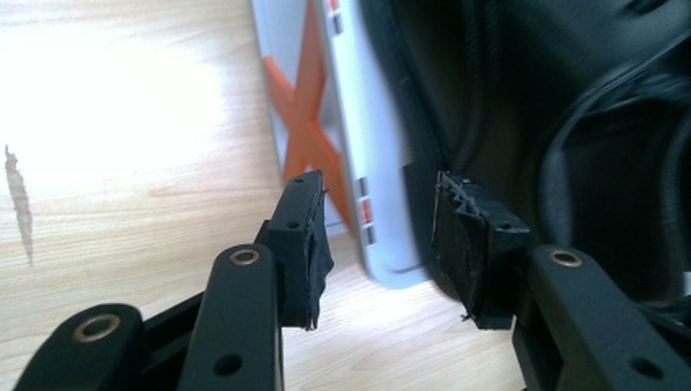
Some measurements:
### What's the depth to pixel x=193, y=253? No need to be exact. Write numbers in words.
Thirty-two centimetres.

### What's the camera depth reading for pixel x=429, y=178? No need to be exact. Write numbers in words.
Twenty centimetres.

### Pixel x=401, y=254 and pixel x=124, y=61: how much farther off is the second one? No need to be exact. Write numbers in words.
Nine centimetres.

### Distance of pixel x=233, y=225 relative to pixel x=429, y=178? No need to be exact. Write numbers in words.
Twenty centimetres.

